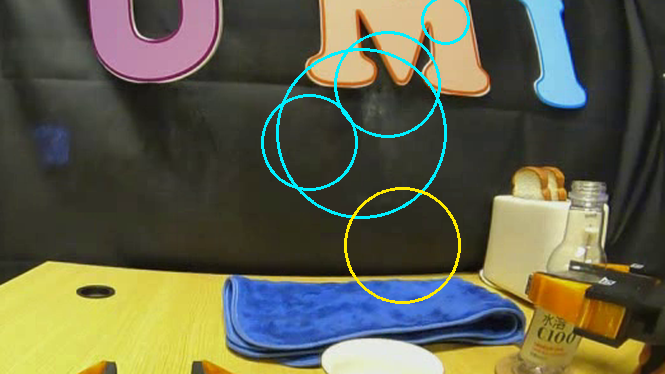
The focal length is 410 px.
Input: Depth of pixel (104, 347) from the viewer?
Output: 30.7 cm
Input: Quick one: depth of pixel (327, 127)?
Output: 63.0 cm
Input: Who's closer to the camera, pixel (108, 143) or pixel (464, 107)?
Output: pixel (108, 143)
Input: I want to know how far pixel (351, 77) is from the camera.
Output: 60.9 cm
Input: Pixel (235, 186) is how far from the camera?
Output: 61.8 cm
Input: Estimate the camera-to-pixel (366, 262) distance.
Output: 68.4 cm
